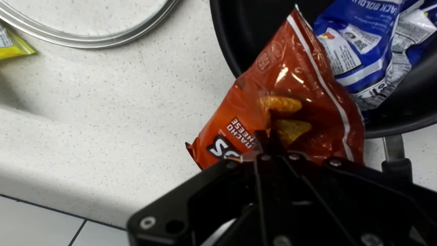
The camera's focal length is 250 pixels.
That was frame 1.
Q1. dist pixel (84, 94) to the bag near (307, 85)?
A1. About 0.287 m, straight-line.

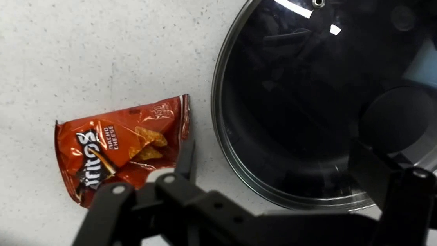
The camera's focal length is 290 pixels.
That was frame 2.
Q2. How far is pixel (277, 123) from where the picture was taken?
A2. It's about 0.337 m away.

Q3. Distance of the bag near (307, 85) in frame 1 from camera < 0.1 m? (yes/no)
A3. no

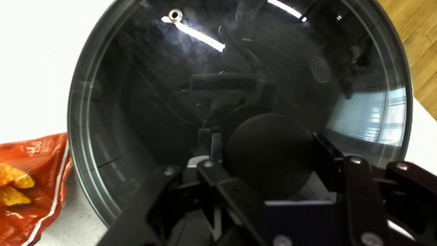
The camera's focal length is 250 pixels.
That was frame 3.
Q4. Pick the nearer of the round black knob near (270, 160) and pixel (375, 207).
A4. It looks like pixel (375, 207) is nearer.

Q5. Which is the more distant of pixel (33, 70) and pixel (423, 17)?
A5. Pixel (423, 17).

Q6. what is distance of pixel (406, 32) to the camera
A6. Estimated at 1.149 m.

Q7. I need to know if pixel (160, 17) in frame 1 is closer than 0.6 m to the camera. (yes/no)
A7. yes

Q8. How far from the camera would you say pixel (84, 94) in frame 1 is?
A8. The camera is 0.323 m from pixel (84, 94) in frame 1.

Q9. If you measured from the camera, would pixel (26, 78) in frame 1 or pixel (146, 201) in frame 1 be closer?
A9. I'd say pixel (26, 78) in frame 1.

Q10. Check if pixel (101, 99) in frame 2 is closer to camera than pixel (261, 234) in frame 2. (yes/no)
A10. no

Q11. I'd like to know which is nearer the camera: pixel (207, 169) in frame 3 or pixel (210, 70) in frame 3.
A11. Pixel (207, 169) in frame 3 is closest.

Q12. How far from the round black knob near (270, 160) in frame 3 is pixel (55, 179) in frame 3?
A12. Just about 0.200 m.

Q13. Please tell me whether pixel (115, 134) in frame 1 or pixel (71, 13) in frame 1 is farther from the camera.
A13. Probably pixel (115, 134) in frame 1.

